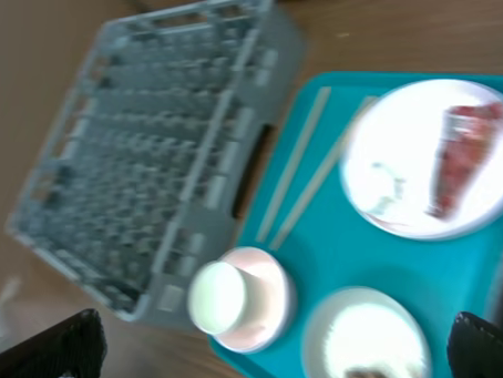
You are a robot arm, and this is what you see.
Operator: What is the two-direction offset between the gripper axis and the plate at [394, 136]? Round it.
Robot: right 0.14 m / down 0.04 m
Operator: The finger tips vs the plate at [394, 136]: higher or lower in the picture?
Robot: lower
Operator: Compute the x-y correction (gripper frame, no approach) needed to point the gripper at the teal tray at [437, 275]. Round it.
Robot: right 0.16 m / down 0.15 m
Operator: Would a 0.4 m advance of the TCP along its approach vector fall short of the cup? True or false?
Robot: false
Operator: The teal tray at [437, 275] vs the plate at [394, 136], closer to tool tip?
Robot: the teal tray
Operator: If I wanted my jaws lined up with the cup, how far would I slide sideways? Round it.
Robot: left 0.06 m
